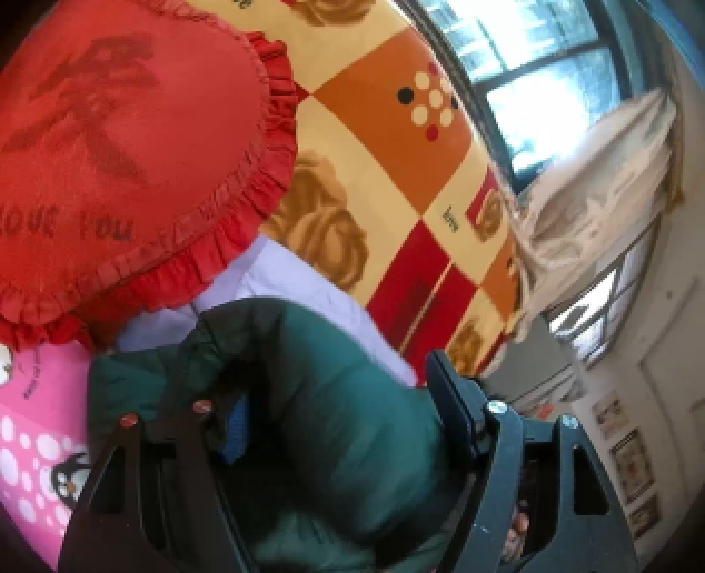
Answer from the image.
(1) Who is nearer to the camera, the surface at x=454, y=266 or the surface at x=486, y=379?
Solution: surface at x=454, y=266
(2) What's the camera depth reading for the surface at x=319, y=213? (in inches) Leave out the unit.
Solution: 12.9
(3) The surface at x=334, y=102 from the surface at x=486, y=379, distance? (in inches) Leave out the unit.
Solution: 49.6
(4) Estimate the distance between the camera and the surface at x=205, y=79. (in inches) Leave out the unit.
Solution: 5.9
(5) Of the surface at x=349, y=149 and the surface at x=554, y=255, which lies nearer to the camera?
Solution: surface at x=349, y=149
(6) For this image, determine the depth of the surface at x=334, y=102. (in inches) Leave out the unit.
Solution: 11.4
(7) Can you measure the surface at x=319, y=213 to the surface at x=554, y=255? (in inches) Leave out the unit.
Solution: 32.0
